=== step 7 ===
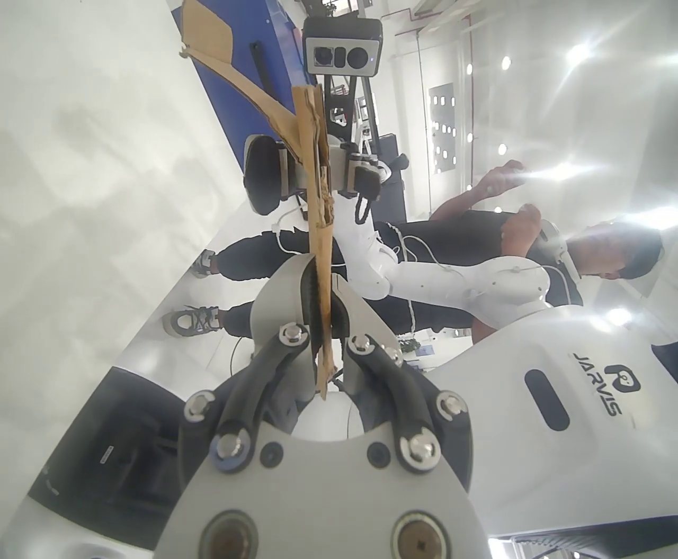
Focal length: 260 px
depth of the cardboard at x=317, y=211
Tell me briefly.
11.0 cm.
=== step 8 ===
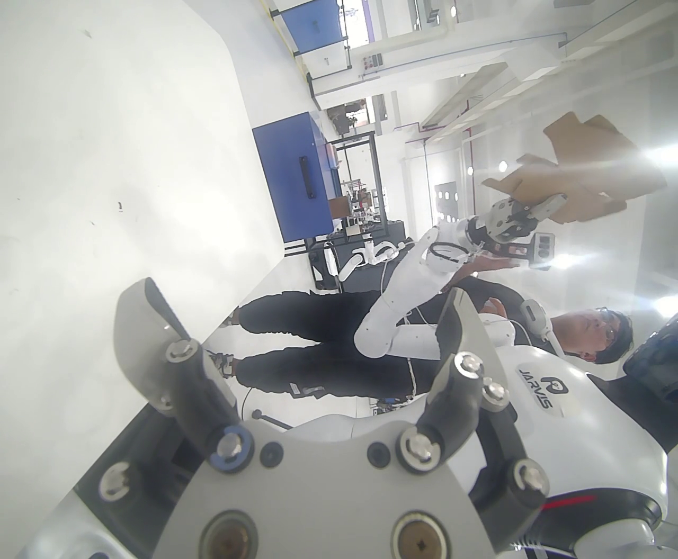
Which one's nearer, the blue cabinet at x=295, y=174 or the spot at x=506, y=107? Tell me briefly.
Looks like the blue cabinet at x=295, y=174.
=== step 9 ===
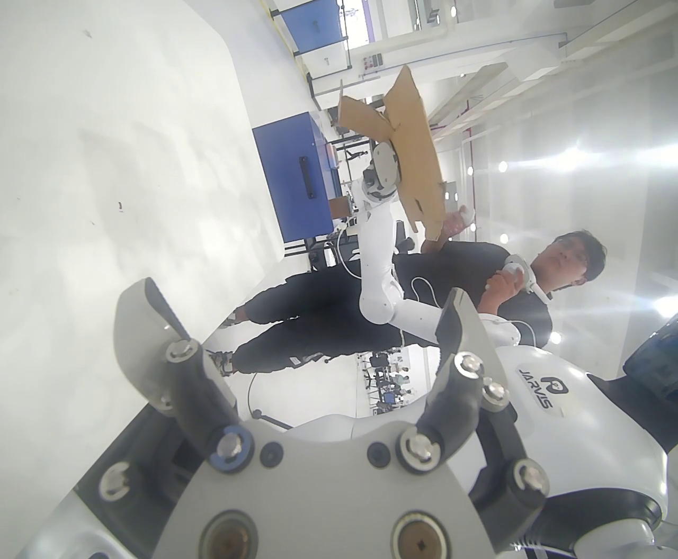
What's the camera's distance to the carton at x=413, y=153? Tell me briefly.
28.6 cm, roughly.
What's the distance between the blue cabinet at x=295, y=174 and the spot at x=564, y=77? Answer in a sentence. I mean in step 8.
They're about 632.2 cm apart.
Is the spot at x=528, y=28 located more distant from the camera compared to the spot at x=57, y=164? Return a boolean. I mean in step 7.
True
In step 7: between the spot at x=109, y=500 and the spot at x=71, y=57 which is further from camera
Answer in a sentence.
That's the spot at x=109, y=500.
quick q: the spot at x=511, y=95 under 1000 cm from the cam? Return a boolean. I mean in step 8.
True
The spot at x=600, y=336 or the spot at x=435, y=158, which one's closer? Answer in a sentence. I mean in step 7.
That's the spot at x=600, y=336.
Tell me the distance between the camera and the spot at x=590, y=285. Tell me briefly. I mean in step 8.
Estimated at 394.0 cm.
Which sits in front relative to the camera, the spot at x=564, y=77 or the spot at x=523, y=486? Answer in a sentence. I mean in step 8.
The spot at x=523, y=486 is closer to the camera.
